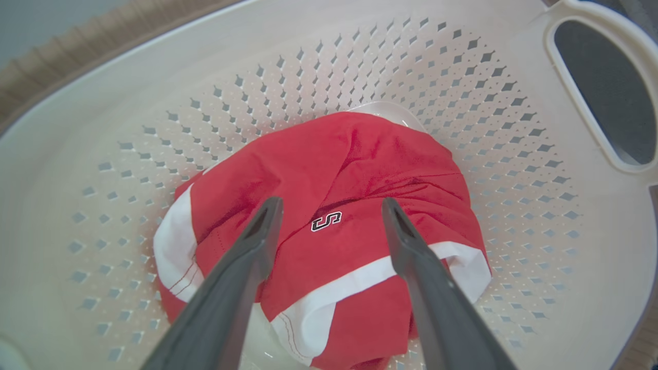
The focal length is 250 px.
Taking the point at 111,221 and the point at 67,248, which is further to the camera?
the point at 111,221

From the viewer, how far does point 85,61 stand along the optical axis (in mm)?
81

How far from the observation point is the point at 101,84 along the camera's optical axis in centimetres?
9.2

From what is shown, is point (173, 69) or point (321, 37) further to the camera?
point (321, 37)

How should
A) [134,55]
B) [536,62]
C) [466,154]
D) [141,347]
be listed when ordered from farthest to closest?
[466,154] → [536,62] → [141,347] → [134,55]

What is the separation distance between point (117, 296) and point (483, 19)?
26.7 cm

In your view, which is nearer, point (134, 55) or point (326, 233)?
point (134, 55)

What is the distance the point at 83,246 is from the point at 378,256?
165 millimetres

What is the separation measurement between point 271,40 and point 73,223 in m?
0.135

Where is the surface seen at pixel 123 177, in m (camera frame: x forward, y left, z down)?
(0.137, 0.118, -0.012)

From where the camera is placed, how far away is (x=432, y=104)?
0.214 meters

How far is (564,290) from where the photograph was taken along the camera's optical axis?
0.146m

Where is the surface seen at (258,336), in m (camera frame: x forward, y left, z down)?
(0.204, 0.060, 0.116)

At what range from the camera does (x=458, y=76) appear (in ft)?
0.603

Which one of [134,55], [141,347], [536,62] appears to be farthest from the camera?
[536,62]

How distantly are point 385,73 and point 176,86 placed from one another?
0.539 feet

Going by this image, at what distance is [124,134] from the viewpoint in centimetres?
12.0

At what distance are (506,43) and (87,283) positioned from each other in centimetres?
26.9

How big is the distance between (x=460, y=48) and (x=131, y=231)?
0.252m

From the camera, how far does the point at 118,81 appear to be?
0.096 m

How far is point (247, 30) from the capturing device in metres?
0.118

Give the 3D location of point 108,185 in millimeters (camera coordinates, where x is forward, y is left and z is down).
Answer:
(129, 120, -7)

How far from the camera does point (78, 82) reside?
85 millimetres
